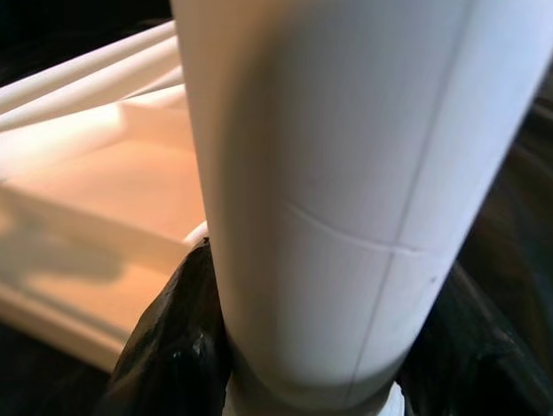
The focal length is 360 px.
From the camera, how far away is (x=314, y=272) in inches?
1.98

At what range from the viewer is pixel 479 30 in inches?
1.56

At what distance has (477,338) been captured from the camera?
0.184ft

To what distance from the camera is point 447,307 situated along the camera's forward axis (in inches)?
2.33

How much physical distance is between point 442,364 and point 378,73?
0.156 ft

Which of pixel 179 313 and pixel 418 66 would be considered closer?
pixel 418 66

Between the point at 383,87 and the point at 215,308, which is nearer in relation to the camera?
the point at 383,87

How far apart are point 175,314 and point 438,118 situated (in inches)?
2.01

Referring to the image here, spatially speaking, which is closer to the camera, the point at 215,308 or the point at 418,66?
the point at 418,66

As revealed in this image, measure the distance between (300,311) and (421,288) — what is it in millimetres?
19

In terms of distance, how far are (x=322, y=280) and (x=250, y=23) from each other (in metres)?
0.034

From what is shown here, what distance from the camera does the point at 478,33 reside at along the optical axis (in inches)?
1.57

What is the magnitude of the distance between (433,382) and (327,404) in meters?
0.018

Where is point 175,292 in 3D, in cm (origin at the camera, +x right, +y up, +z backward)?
(-1.9, -1.6, -6.5)

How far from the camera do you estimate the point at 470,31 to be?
40 mm

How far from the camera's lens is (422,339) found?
0.061 metres

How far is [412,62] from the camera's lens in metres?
0.040

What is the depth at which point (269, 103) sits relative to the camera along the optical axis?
0.148 ft

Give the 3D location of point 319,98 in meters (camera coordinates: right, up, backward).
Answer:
(0.005, 0.013, -0.043)

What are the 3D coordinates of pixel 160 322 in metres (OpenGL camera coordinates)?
(-0.020, -0.020, -0.062)
